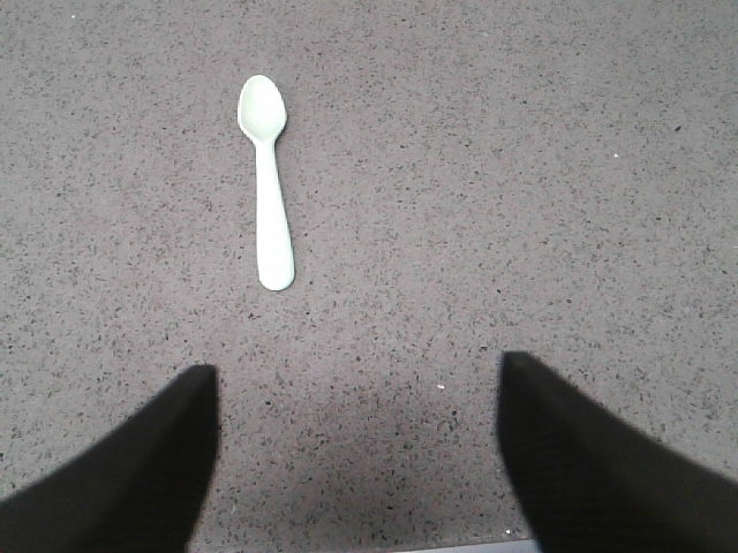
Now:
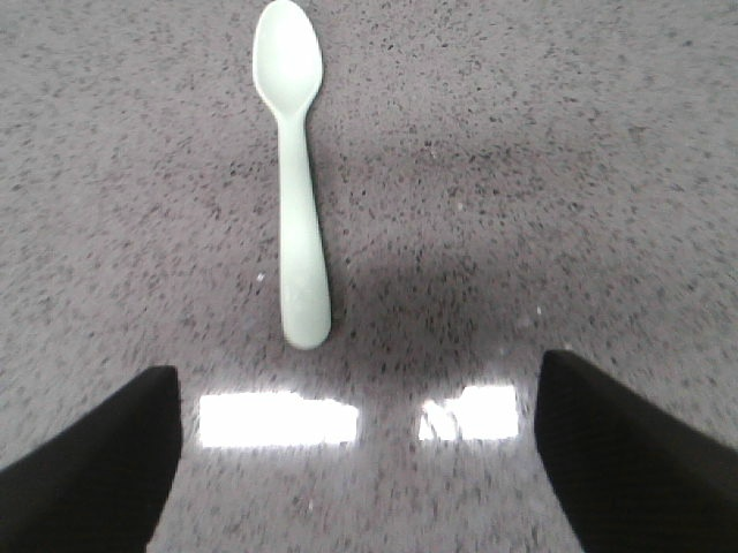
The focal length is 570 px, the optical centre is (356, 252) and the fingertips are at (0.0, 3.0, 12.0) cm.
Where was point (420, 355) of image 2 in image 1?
[361, 294]
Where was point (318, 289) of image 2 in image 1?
[285, 247]
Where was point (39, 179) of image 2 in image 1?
[77, 189]
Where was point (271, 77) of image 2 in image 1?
[251, 120]
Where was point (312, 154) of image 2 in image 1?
[279, 168]
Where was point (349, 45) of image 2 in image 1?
[304, 106]
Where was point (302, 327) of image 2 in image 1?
[273, 275]
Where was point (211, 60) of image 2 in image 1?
[208, 115]
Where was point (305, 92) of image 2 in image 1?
[273, 129]
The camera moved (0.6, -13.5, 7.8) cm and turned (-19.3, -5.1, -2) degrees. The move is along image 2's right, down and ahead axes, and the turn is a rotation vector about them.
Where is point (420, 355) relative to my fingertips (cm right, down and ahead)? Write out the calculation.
Match in image 1: (361, 294)
Lens distortion: small
With the camera's turn undone = (361, 294) rotated by (19.3, 5.1, 2) degrees = (415, 99)
Parallax in y = 99 − 355 = -256 px
Pixels from centre = 99 − 252 = -153 px
Depth = (focal length × move down − pixels from centre × move ahead) / parallax = (570 × (-13.5) − (-153) × 7.8) / (-256) = (-7695 − (-1193.4)) / (-256) = -6501.6 / (-256) = 25.4 cm
Right of the camera = (x − centre x) × depth / focal length = (420 − 356) × 25.4 / 570 = 2.9 cm
Down from the camera = (y − centre y) × depth / focal length = (355 − 252) × 25.4 / 570 = 4.6 cm
From the fingertips = (right, down, depth) − fingertips = (2.9, 4.6, 25.4) − (0.0, 3.0, 12.0) = (2.9, 1.6, 13.4) cm
Would closing now pinch that exact spot? no
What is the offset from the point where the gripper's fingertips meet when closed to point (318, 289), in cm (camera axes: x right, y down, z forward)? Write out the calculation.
Match in image 1: (285, 247)
Lens distortion: small
With the camera's turn undone = (285, 247) rotated by (19.3, 5.1, 2) degrees = (337, 46)
Parallax in y = 46 − 289 = -243 px
Pixels from centre = 46 − 252 = -206 px
Depth = (focal length × move down − pixels from centre × move ahead) / parallax = (570 × (-13.5) − (-206) × 7.8) / (-243) = (-7695 − (-1606.8)) / (-243) = -6088.2 / (-243) = 25.1 cm
Right of the camera = (x − centre x) × depth / focal length = (318 − 356) × 25.1 / 570 = -1.7 cm
Down from the camera = (y − centre y) × depth / focal length = (289 − 252) × 25.1 / 570 = 1.6 cm
From the fingertips = (right, down, depth) − fingertips = (-1.7, 1.6, 25.1) − (0.0, 3.0, 12.0) = (-1.7, -1.4, 13.1) cm
Would closing now pinch that exact spot? no
